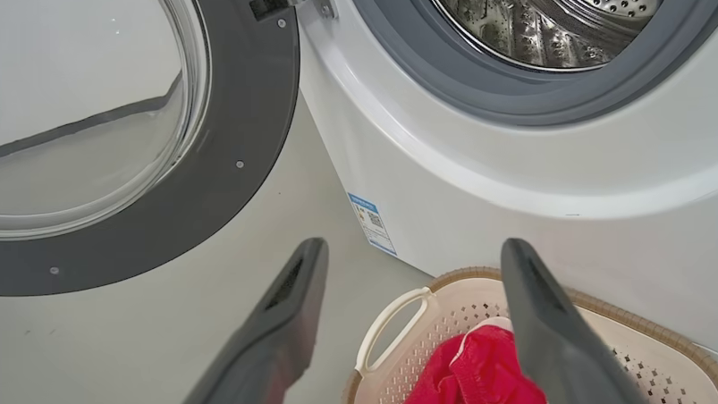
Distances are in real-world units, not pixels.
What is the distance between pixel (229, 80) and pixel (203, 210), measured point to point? 5.9 inches.
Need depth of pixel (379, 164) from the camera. 22.0 inches.
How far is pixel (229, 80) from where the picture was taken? 17.8 inches.
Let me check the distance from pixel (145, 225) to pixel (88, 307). 19.7 inches.
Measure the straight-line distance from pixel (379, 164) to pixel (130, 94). 11.1 inches.
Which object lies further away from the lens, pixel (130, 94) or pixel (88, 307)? Pixel (88, 307).
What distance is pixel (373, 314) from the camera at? 26.1 inches.
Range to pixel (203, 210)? 20.0 inches.
